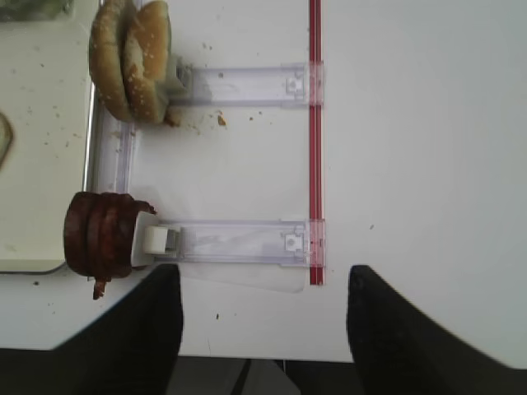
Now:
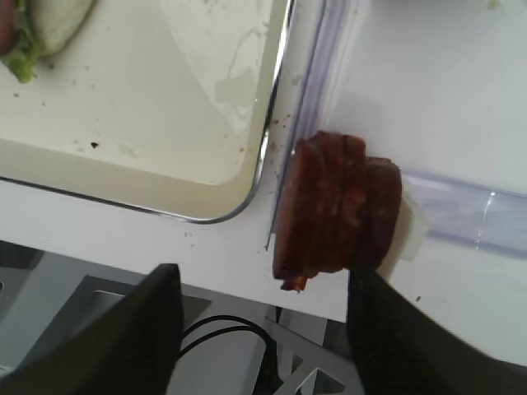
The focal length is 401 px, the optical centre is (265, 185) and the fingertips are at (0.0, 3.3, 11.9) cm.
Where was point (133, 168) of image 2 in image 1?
[14, 259]
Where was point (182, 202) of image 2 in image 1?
[35, 267]
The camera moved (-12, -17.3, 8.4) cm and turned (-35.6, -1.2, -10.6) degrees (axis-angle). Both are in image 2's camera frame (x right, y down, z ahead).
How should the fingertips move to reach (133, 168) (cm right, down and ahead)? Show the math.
Match in image 1: (14, 259)
Lens distortion: small
Corrected for the turn = (14, 259) rotated by (35.6, 1.2, 10.6) degrees = (10, -57)
Shift in y = -57 − 168 = -225 px
Pixels from centre = -57 − 185 = -242 px
Depth = (focal length × move down − pixels from centre × move ahead) ÷ shift = (401 × (-17.3) − (-242) × 8.4) ÷ (-225) = (-6937.3 − (-2032.8)) ÷ (-225) = -4904.5 ÷ (-225) = 21.8 cm
Right of the camera = (x − centre x) × depth ÷ focal length = (133 − 265) × 21.8 ÷ 401 = -7.2 cm
Down from the camera = (y − centre y) × depth ÷ focal length = (168 − 185) × 21.8 ÷ 401 = -0.9 cm
Offset = (right, down, depth) − fingertips = (-7.2, -0.9, 21.8) − (0.0, 3.3, 11.9) = (-7.2, -4.2, 9.9) cm
Between the fingers? no
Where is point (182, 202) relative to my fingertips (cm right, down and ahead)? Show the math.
Match in image 1: (35, 267)
Lens distortion: small
Corrected for the turn = (35, 267) rotated by (35.6, 1.2, 10.6) degrees = (35, -42)
Shift in y = -42 − 202 = -244 px
Pixels from centre = -42 − 185 = -227 px
Depth = (focal length × move down − pixels from centre × move ahead) ÷ shift = (401 × (-17.3) − (-227) × 8.4) ÷ (-244) = (-6937.3 − (-1906.8)) ÷ (-244) = -5030.5 ÷ (-244) = 20.6 cm
Right of the camera = (x − centre x) × depth ÷ focal length = (182 − 265) × 20.6 ÷ 401 = -4.3 cm
Down from the camera = (y − centre y) × depth ÷ focal length = (202 − 185) × 20.6 ÷ 401 = 0.9 cm
Offset = (right, down, depth) − fingertips = (-4.3, 0.9, 20.6) − (0.0, 3.3, 11.9) = (-4.3, -2.4, 8.7) cm
Between the fingers? no
